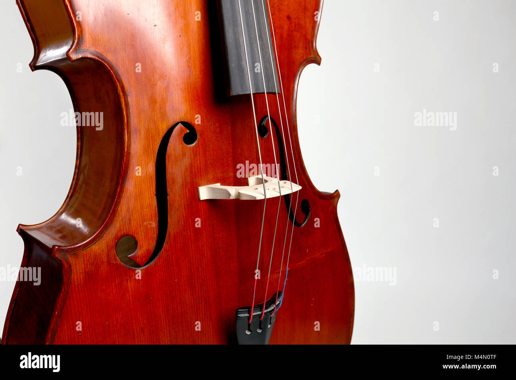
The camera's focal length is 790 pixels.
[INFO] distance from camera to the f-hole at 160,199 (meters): 0.688
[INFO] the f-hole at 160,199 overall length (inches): 5.3
